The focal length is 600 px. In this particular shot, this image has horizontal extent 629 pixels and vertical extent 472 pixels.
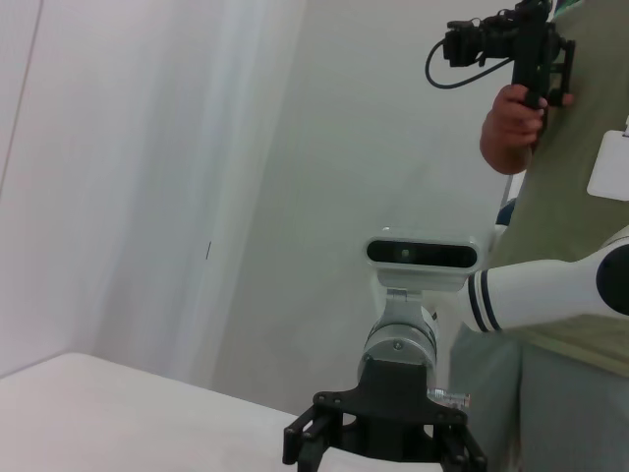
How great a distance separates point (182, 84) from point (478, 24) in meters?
0.453

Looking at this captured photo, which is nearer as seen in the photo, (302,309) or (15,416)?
(15,416)

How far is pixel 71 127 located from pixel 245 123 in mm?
671

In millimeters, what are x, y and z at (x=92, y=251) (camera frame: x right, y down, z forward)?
(-293, 17, 820)

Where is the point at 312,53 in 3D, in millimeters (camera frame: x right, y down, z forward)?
(10, -500, 1622)

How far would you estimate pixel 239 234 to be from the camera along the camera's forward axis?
1530 mm

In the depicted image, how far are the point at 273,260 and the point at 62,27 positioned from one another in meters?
1.062

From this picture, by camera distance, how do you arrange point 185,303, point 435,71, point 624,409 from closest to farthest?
point 624,409, point 185,303, point 435,71

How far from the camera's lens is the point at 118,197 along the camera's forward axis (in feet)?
2.782

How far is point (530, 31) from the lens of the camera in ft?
2.609

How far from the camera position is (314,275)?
1.637 meters

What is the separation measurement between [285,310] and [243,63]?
700 millimetres

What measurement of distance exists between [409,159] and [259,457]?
3.646 feet

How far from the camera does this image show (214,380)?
65.96 inches

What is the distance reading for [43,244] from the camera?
70.2cm

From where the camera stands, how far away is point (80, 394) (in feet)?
2.364

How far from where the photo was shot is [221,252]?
1.415 meters

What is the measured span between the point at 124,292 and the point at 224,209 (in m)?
0.441

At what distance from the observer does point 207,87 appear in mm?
1060

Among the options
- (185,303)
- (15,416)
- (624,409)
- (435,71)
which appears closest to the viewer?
(15,416)

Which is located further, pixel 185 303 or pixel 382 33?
pixel 382 33

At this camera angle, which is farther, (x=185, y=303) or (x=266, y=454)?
(x=185, y=303)

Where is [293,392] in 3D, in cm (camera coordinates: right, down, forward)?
(-4.1, 42.5, 165.2)
